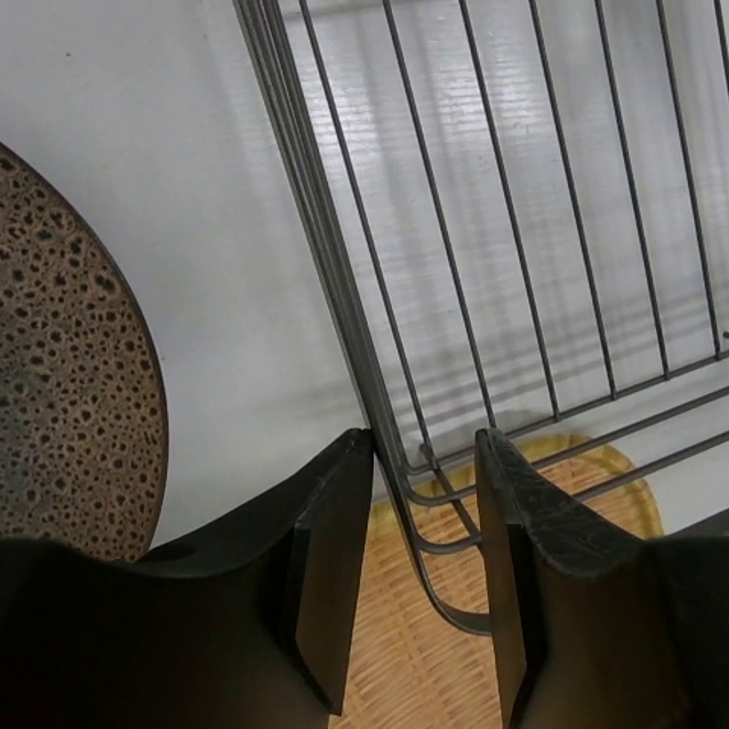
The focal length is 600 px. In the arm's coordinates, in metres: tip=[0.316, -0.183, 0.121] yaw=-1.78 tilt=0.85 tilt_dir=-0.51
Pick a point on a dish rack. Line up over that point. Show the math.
Dish rack: pixel (664, 304)
Where the gripper would land: (350, 390)
Error right in the picture ≈ 0.158 m
Error up in the picture ≈ 0.037 m
Picture right, in the arm's axes = (cos(yaw), sin(yaw)) = (cos(-1.78), sin(-1.78)) = (-0.208, -0.978)
Picture up, in the arm's axes = (-sin(yaw), cos(yaw)) = (0.978, -0.208)
Move = error right × picture right + error up × picture up = 0.158 × (-0.208, -0.978) + 0.037 × (0.978, -0.208) = (0.003, -0.162) m
Target = tip + move = (0.316, -0.183) + (0.003, -0.162) = (0.319, -0.345) m
Distance to move = √(0.003² + (-0.162)²) = 0.162 m
Lined up before moving (within 0.02 m)? 0.162 ≥ 0.02, so no
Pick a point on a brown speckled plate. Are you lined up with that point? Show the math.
Brown speckled plate: pixel (61, 416)
Where the gripper would land: (350, 390)
Error right in the picture ≈ -0.107 m
Error up in the picture ≈ -0.004 m
Picture right, in the arm's axes = (cos(yaw), sin(yaw)) = (cos(-1.78), sin(-1.78)) = (-0.208, -0.978)
Picture up, in the arm's axes = (-sin(yaw), cos(yaw)) = (0.978, -0.208)
Move = error right × picture right + error up × picture up = -0.107 × (-0.208, -0.978) + (-0.004) × (0.978, -0.208) = (0.018, 0.105) m
Target = tip + move = (0.316, -0.183) + (0.018, 0.105) = (0.334, -0.078) m
Distance to move = √(0.018² + 0.105²) = 0.107 m
Lined up (within 0.02 m)? 0.107 ≥ 0.02, so no
